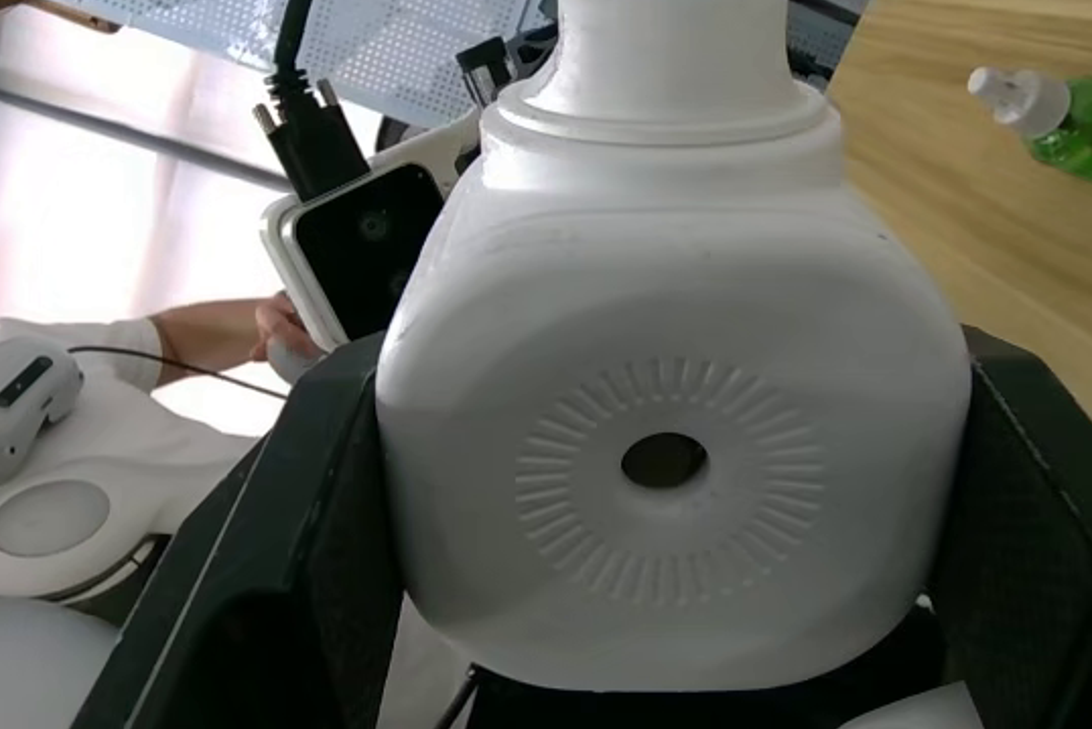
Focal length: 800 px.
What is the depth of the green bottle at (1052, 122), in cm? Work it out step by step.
Physical size ≈ 4.0 cm
Endpoints: (1040, 161), (1066, 82)
Apparent size = √((1066 - 1040)² + (161 - 82)²) = 83 px
Depth = focal length × physical size / apparent size = 800 × 4.0 / 83 = 38.6 cm
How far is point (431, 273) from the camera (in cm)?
7.3
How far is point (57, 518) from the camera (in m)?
0.307
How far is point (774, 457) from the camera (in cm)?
7.4
